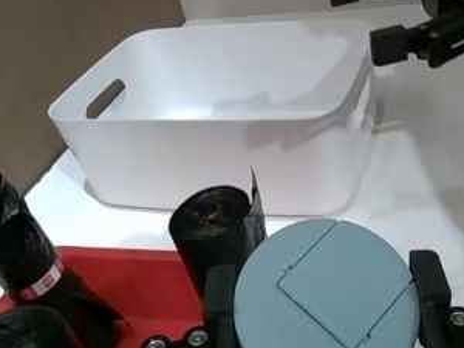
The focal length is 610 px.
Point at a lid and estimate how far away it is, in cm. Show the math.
Pixel: (320, 316)
Edges: (235, 321), (417, 306)
Apparent span = √((417 − 235)² + (321 − 306)²) = 183 px
Actual span ≈ 4.9 cm
Depth = focal length × actual span ÷ apparent span = 610 × 4.9 ÷ 183 = 16.3 cm
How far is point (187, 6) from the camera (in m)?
1.053
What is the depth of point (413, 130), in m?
0.668
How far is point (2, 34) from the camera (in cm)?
65.9
